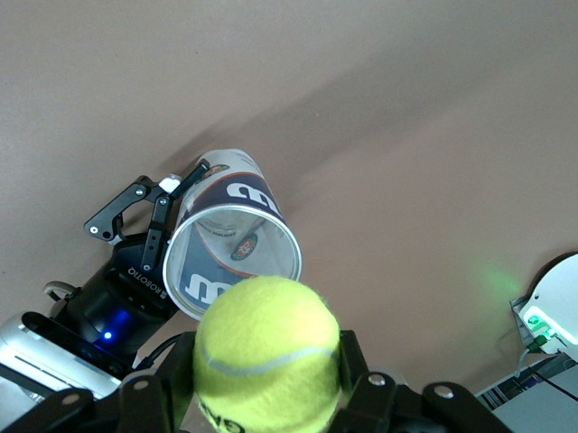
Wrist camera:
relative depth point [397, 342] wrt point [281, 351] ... 440 mm
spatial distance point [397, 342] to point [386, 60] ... 427 mm
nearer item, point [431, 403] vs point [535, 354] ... point [431, 403]
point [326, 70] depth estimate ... 361 mm
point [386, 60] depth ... 370 mm
